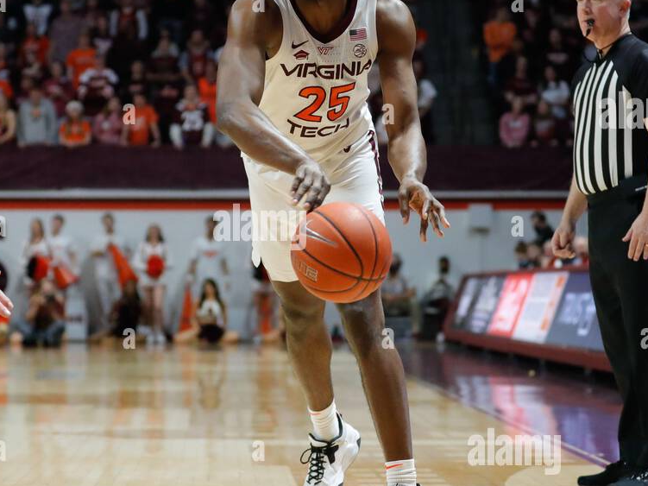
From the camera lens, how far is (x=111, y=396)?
8847 mm

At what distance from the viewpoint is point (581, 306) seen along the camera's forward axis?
10.7 meters

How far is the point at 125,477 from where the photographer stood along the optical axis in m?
5.27

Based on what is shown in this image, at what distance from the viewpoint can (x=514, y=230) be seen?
54.3 feet

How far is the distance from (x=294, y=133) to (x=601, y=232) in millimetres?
1615

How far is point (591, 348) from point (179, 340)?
748cm

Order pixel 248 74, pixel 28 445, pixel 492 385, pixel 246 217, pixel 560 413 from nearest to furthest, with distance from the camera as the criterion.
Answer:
pixel 248 74 < pixel 28 445 < pixel 560 413 < pixel 492 385 < pixel 246 217

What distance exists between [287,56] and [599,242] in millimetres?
1809

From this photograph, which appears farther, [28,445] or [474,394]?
[474,394]

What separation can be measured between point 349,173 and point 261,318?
471 inches

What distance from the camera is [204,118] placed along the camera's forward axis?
16920 mm

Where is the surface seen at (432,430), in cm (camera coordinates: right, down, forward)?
(70, 121, 706)

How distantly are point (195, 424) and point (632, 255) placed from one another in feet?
11.3

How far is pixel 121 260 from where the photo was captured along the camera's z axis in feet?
52.9

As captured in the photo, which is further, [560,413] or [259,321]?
[259,321]

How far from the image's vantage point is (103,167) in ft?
53.4

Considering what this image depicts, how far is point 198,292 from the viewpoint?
1620 centimetres

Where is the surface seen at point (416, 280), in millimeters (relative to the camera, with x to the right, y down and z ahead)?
(1438, 596, 17153)

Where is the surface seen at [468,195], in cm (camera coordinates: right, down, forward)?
(218, -72, 1676)

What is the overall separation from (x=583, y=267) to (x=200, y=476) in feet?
21.2

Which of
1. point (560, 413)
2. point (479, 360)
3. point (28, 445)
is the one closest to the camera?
point (28, 445)

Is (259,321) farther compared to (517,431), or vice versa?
(259,321)

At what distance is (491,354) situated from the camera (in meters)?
13.8
